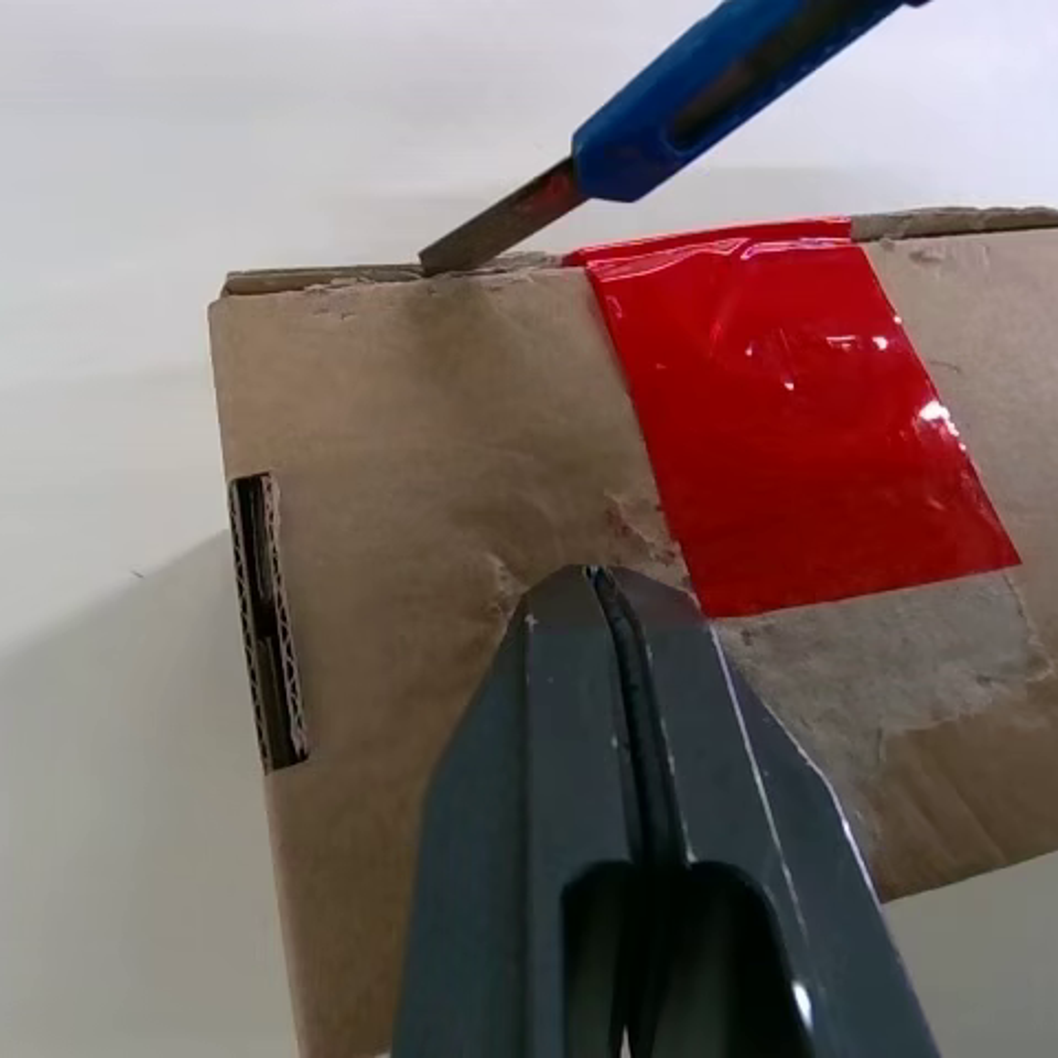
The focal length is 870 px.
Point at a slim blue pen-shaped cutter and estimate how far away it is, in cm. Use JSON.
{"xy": [708, 100], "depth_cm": 9.5}
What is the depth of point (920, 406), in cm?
12.3
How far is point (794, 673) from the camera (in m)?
0.103
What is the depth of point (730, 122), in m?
0.099
